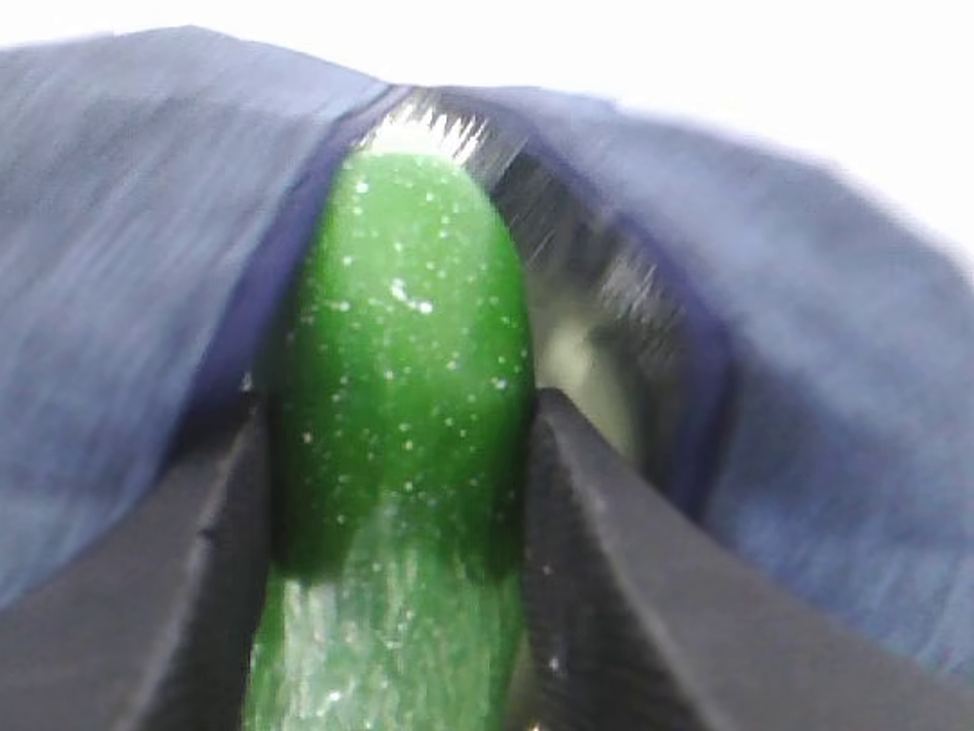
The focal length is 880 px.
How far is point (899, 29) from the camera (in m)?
0.211
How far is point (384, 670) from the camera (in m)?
0.105
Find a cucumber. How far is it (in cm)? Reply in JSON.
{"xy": [400, 379], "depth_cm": 10.4}
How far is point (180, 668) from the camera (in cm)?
7.2
